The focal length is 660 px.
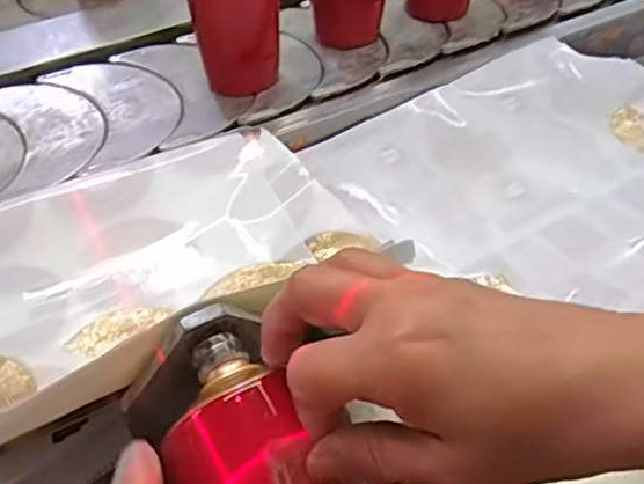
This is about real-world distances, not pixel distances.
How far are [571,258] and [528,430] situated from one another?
0.33m

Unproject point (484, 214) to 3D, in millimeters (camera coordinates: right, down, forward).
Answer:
(131, -23, 546)

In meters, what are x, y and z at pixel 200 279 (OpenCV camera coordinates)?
(-0.080, 0.025, 0.433)

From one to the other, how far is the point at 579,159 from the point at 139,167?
15.00 inches

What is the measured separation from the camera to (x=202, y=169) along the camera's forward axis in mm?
497

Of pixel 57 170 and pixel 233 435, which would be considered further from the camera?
pixel 57 170

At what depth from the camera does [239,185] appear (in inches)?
19.05

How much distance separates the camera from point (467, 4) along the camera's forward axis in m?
0.73

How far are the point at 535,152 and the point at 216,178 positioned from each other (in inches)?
11.48

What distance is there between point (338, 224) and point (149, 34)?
0.37 metres

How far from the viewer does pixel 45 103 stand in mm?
621

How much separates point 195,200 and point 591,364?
1.076 ft

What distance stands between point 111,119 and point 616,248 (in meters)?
0.45

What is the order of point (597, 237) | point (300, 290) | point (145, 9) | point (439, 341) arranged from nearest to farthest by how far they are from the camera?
point (439, 341) → point (300, 290) → point (597, 237) → point (145, 9)

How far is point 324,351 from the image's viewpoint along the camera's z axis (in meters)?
0.23

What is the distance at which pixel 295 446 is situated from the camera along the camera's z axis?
25.8 centimetres

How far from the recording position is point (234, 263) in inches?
17.25

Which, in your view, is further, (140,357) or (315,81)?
(315,81)

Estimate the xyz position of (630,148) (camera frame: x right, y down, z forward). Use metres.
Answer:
(0.274, -0.084, 0.608)

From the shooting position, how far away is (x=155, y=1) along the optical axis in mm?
739

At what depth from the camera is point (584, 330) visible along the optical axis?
0.22 metres

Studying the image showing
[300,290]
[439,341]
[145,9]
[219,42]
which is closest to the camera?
[439,341]

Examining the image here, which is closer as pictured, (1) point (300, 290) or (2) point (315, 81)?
(1) point (300, 290)
